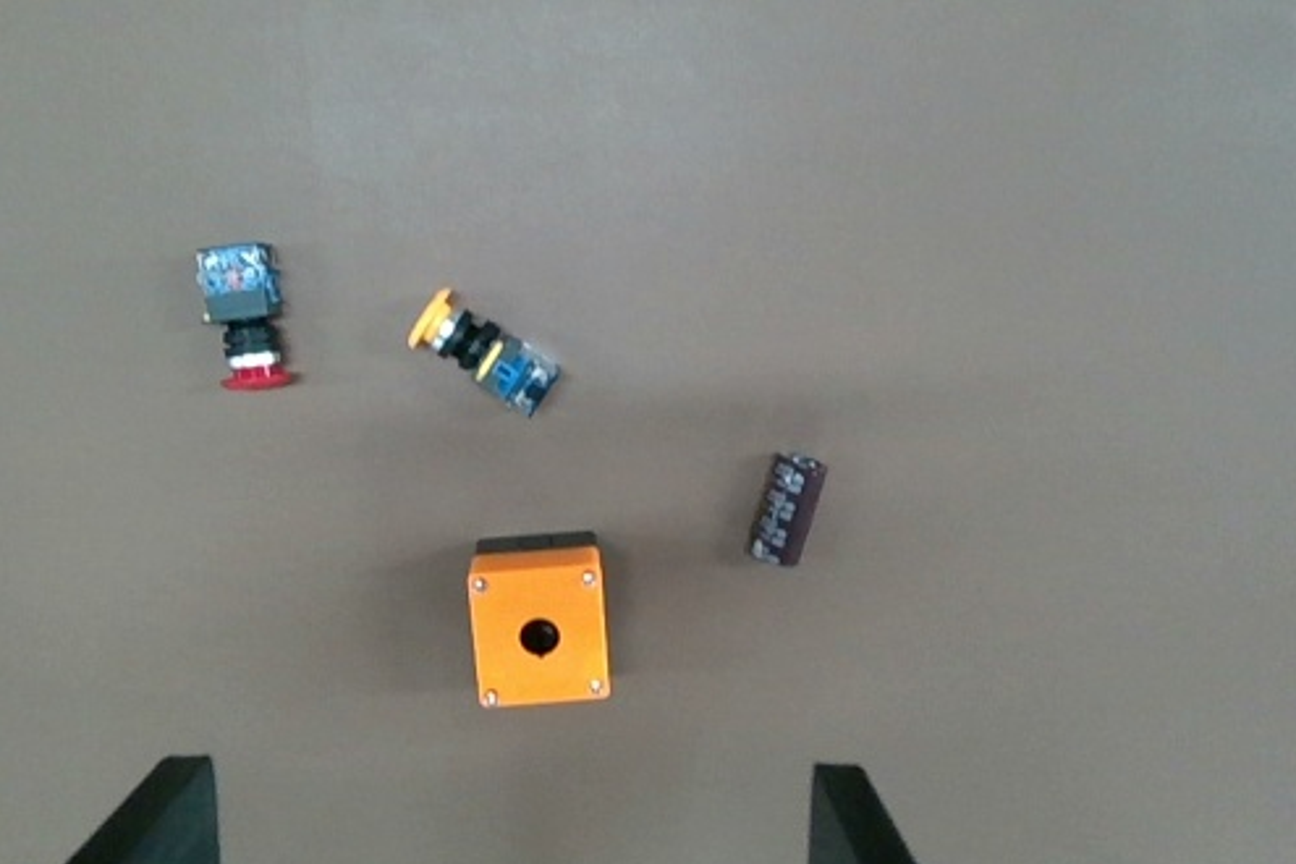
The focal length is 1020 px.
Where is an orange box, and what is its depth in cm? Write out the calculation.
Position in the image: (535, 585)
Opposite edges: (532, 535), (543, 702)
Size in pixels = √((543 - 532)² + (702 - 535)²) = 167 px
Actual size ≈ 9.4 cm
Depth = focal length · actual size / size in pixels = 1020 · 9.4 / 167 = 57.4 cm
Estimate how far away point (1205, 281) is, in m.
0.59
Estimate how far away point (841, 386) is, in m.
0.59
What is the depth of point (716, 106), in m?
0.56
